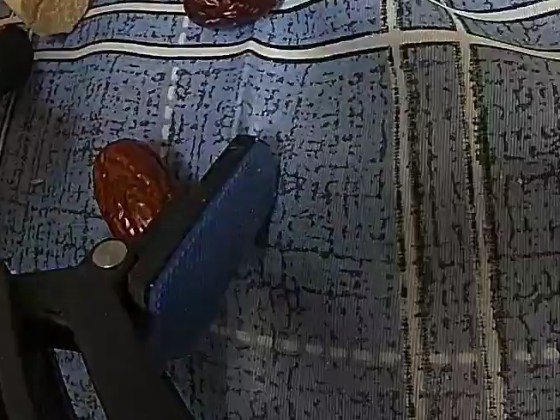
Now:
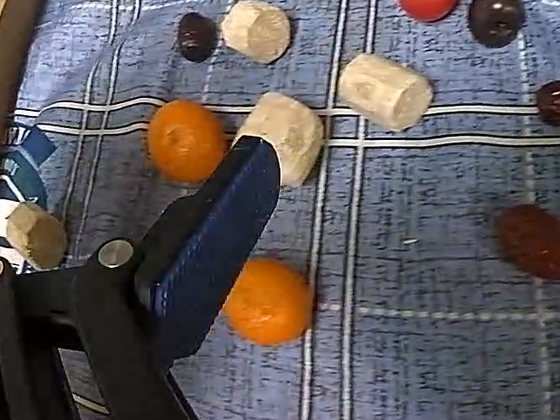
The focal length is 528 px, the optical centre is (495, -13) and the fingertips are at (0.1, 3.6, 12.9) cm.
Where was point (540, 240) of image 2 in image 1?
[119, 189]
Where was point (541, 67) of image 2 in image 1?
out of view
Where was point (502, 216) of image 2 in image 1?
[105, 152]
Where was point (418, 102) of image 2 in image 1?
out of view
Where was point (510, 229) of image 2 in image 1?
[101, 172]
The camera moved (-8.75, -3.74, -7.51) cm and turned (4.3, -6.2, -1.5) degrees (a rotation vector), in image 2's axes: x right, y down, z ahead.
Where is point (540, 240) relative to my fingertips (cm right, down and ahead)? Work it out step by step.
Same point in image 1: (119, 189)
Lens distortion: too large to triangulate
Depth ≈ 16.7 cm
Right of the camera ≈ 1.6 cm
Down from the camera ≈ 8.7 cm
Offset = (right, down, depth) - fingertips = (1.6, 8.7, 16.7) - (0.1, 3.6, 12.9) = (1.5, 5.1, 3.8) cm
If I closed now, would that point be between the fingertips? no
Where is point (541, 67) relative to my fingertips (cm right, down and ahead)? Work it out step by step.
Same point in image 1: out of view, so can't triangulate
Depth ≈ 23.3 cm
Right of the camera = (x - centre x) × depth / focal length = (541 - 495) × 23.3 / 528 = 2.0 cm
Down from the camera = (y - centre y) × depth / focal length = (67 - (-13)) × 23.3 / 528 = 3.5 cm
Offset = (right, down, depth) - fingertips = (2.0, 3.5, 23.3) - (0.1, 3.6, 12.9) = (1.9, -0.1, 10.4) cm
If I closed now, would that point be between the fingertips? no
